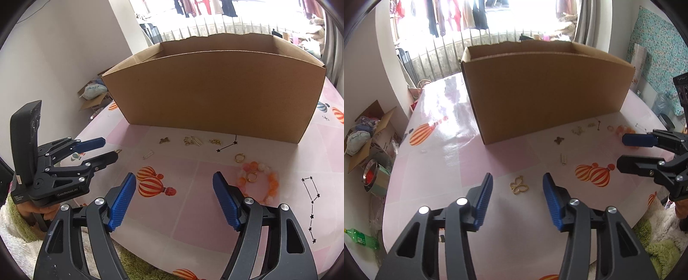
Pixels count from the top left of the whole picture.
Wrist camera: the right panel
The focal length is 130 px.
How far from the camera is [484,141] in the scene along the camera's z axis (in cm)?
16.2

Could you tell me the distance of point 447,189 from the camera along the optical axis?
12.8 centimetres

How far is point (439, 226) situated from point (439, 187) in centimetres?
7.8

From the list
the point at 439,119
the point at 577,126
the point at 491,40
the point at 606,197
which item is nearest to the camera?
the point at 606,197

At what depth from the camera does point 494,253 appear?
3.38 inches

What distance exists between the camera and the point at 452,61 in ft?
5.044

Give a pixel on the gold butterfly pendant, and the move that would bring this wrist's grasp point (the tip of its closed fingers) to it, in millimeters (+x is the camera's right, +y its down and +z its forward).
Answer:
[519,185], offset (3, 7, 0)

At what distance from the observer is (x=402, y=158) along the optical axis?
158 millimetres

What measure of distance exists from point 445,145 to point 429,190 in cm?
7.0

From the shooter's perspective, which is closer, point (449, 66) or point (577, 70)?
point (577, 70)

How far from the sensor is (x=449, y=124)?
0.204 m

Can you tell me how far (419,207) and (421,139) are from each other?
12.1cm

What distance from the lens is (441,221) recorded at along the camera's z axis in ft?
0.204

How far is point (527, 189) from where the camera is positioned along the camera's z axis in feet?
0.415

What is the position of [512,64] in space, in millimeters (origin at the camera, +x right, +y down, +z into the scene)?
(-3, -70, 99)

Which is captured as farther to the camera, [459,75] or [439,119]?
[459,75]

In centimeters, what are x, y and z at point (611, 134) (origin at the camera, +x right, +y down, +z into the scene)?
(15.4, -1.8, 17.3)

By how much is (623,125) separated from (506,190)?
23.4cm
